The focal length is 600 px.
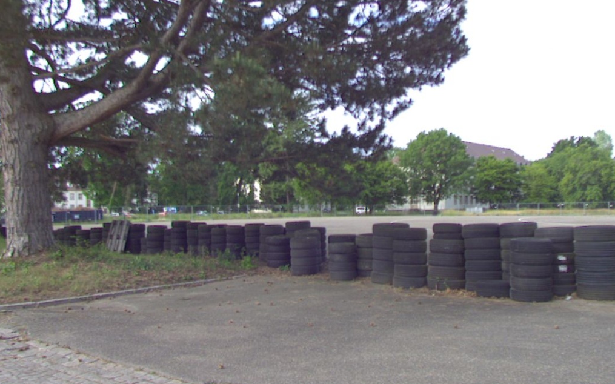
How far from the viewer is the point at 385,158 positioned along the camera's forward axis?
49.7ft

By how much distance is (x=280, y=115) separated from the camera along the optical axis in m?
9.63

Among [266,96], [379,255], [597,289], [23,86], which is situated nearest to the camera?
[266,96]

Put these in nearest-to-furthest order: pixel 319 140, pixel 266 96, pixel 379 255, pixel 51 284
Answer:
pixel 266 96, pixel 51 284, pixel 379 255, pixel 319 140

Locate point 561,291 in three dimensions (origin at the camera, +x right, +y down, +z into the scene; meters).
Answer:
(3.94, 1.51, 9.34)

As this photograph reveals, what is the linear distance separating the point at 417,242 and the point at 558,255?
252 centimetres

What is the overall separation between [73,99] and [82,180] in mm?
5563

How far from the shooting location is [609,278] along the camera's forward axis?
893 cm

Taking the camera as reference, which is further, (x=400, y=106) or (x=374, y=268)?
(x=400, y=106)

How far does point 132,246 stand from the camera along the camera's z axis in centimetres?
2059

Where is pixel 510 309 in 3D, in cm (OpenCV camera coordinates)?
(290, 164, 861)

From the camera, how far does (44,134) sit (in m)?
13.4

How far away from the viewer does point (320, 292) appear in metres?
10.8

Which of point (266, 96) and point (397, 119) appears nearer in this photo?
point (266, 96)

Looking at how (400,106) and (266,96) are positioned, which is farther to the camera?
(400,106)

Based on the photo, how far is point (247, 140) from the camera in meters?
9.38

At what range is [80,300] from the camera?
10141 mm

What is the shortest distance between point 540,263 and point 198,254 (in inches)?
352

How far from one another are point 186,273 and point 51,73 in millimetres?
5970

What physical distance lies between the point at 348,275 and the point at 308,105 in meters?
4.13

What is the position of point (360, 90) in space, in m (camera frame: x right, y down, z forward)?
(1.18, -2.19, 13.43)

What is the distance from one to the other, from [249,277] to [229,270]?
0.56 metres

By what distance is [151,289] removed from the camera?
11.3 metres
